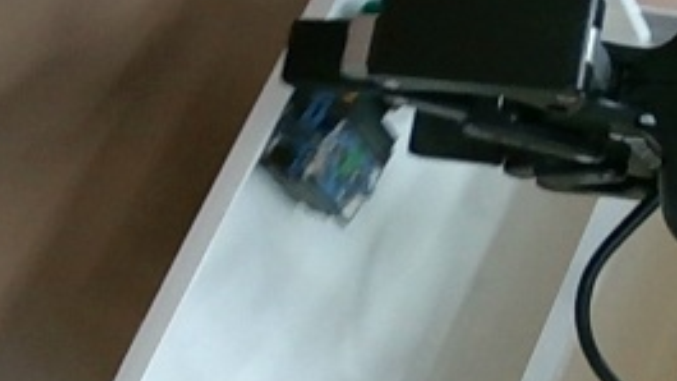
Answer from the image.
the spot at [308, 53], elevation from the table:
11 centimeters
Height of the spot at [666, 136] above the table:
22 centimeters
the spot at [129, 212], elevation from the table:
0 centimeters
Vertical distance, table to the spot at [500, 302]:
11 centimeters
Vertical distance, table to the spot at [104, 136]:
0 centimeters
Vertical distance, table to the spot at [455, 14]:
16 centimeters
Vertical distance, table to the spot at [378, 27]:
14 centimeters
